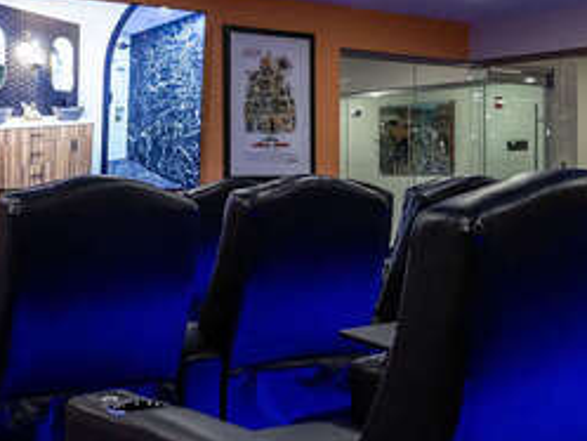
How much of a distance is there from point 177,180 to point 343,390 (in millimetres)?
3979

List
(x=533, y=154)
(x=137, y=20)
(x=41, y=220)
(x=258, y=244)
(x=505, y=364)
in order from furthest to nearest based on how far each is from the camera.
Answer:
(x=533, y=154)
(x=137, y=20)
(x=258, y=244)
(x=41, y=220)
(x=505, y=364)

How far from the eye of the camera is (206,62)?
681 centimetres

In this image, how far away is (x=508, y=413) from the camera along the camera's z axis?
1087 mm

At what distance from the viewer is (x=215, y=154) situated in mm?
6862

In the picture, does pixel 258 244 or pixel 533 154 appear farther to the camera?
pixel 533 154

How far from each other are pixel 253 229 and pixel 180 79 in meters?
4.35

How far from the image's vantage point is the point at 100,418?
1460mm

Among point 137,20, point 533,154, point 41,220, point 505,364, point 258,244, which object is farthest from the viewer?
point 533,154

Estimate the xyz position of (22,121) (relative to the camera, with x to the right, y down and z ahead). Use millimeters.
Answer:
(-1736, -636, 5783)

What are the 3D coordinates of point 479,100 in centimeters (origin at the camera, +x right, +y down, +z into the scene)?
(172, -112, 846)

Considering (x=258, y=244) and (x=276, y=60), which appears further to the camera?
(x=276, y=60)

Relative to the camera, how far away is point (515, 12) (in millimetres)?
7921

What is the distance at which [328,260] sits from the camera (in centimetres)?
250

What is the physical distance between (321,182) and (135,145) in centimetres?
411

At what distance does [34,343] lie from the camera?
6.62 ft

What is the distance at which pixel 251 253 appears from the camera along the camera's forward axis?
7.70ft

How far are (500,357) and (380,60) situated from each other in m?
7.23

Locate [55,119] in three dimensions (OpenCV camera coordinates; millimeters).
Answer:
(-1563, -667, 5931)

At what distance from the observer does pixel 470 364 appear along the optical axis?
3.36 feet

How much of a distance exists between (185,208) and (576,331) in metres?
1.20

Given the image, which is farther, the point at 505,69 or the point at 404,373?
the point at 505,69

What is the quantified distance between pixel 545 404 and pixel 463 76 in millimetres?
7694
